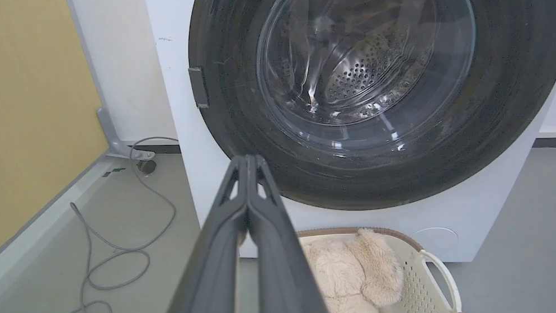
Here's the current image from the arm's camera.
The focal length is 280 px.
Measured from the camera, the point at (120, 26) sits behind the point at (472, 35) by 493 mm.
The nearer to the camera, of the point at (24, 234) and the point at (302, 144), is the point at (302, 144).
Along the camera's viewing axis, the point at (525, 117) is 393 mm out.
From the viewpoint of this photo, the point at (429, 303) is 490 mm away.
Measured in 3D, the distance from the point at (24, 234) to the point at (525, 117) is 1163 mm.
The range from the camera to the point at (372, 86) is 465 mm.
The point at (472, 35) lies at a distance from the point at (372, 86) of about 146 mm.
